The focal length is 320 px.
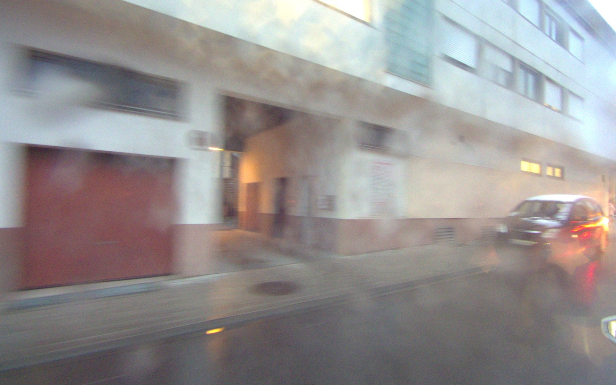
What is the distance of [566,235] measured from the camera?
804cm

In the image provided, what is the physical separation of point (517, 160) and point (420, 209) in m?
6.98

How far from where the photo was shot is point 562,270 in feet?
25.6

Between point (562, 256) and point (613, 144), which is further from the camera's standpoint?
point (613, 144)

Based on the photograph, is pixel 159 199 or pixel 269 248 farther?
pixel 269 248

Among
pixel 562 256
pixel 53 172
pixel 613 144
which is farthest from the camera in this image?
pixel 613 144

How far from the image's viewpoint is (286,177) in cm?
1091

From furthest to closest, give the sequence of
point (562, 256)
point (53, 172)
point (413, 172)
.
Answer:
point (413, 172)
point (562, 256)
point (53, 172)

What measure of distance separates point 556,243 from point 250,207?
10064 millimetres

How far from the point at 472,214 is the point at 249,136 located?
30.2ft

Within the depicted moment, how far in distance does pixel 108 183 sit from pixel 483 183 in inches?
471

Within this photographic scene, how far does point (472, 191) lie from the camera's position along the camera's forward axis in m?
11.5

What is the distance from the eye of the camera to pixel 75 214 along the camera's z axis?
5168 millimetres

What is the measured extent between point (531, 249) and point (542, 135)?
7.46 meters

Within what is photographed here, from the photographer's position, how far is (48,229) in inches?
195

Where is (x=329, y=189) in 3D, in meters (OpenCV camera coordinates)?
(0.52, -0.13, 8.67)

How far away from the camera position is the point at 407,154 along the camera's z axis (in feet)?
31.3

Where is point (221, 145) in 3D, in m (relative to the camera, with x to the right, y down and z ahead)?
(-3.73, -1.97, 13.24)

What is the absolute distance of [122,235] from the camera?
18.2ft

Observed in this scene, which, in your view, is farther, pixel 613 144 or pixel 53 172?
pixel 613 144

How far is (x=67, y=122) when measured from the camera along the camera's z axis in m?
4.89

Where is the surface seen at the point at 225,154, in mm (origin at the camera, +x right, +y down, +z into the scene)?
(-6795, -3090, 25137)

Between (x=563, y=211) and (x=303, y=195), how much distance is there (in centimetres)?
714
